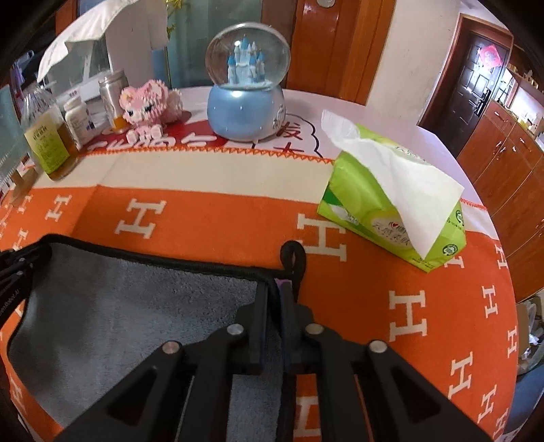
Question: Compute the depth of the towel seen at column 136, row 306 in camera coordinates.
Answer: Approximately 124 millimeters

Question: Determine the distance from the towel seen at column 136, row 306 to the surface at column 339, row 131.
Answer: Approximately 198 millimeters

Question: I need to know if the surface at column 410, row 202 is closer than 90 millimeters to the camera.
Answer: No

